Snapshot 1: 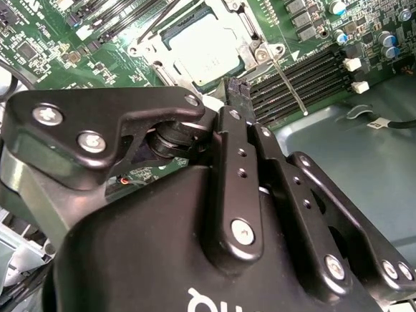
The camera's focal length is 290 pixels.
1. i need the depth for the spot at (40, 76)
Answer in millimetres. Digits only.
234
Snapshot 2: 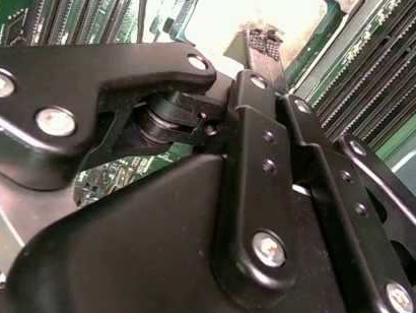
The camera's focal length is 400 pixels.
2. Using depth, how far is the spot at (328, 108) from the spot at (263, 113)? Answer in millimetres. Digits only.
69
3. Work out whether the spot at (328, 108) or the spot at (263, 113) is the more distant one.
spot at (328, 108)
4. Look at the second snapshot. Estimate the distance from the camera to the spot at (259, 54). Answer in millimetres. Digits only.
142
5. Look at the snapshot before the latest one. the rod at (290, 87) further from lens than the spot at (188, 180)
yes
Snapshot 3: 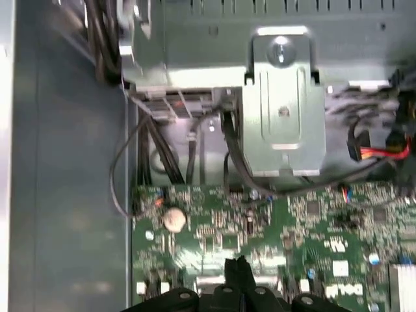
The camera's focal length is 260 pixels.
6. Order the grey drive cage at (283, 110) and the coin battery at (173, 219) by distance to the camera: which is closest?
grey drive cage
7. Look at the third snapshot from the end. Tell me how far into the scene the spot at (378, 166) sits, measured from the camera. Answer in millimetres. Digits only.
171
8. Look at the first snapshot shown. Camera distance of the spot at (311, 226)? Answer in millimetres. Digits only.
82
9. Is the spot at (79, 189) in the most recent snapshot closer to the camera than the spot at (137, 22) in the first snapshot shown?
yes
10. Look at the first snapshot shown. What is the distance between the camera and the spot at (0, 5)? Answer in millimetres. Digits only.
200
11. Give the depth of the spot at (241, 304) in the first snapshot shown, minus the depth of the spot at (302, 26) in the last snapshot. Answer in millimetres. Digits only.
-84
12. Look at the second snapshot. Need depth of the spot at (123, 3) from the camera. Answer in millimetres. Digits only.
149
